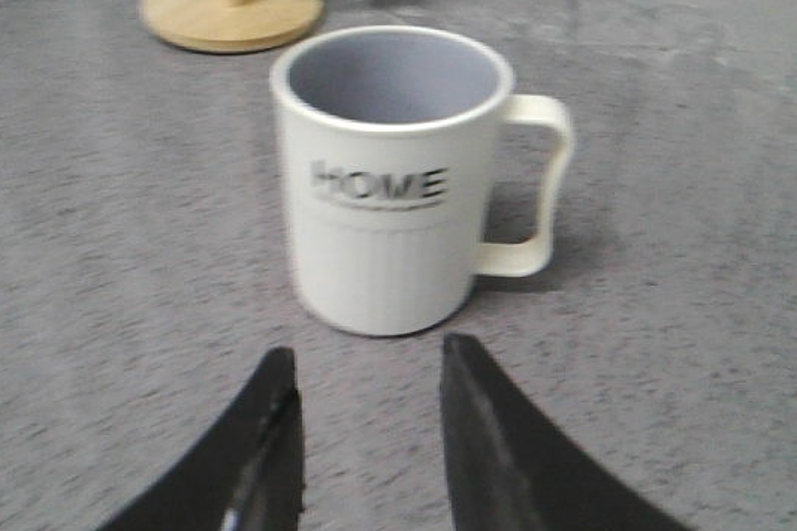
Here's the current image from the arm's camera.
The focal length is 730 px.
[INFO] distance from fingertips to the cup at <391, 112>: 19.8 cm.
